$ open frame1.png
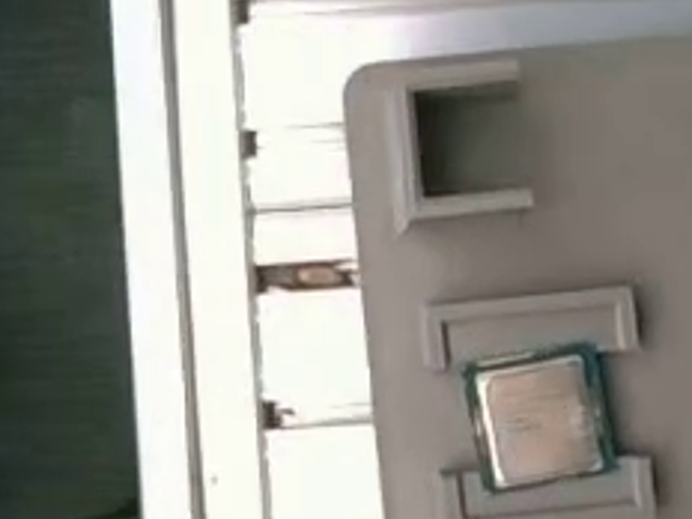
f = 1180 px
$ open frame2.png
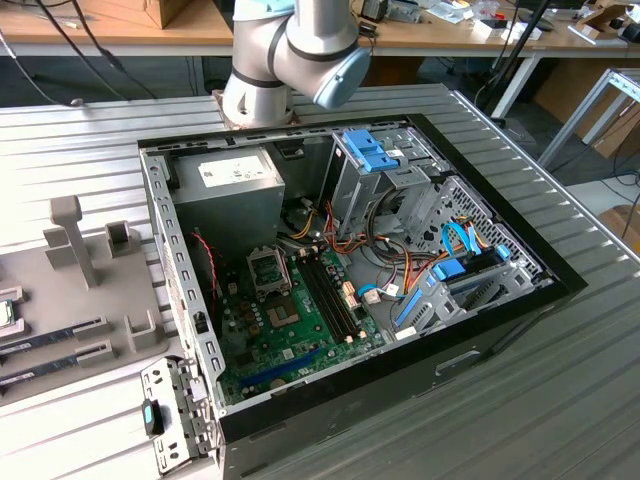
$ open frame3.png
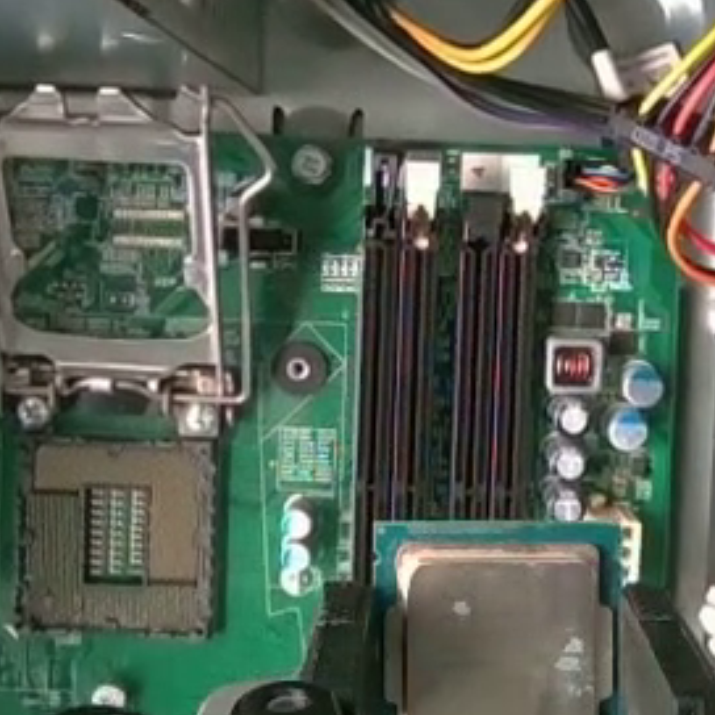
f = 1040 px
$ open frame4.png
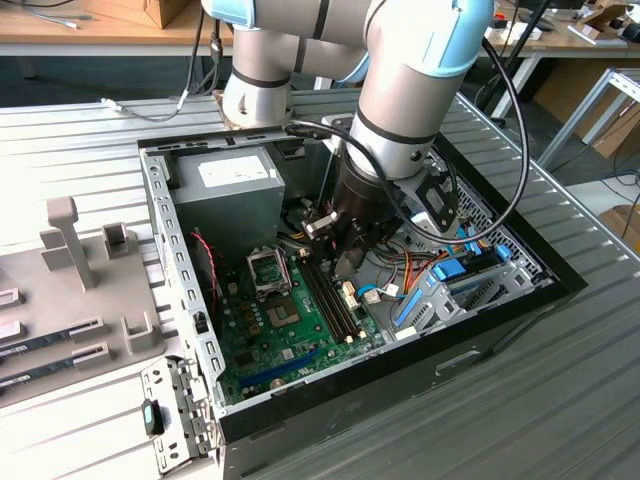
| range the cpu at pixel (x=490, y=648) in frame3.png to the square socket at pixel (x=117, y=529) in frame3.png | 10.0 cm |
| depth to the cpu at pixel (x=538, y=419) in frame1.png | 32.6 cm |
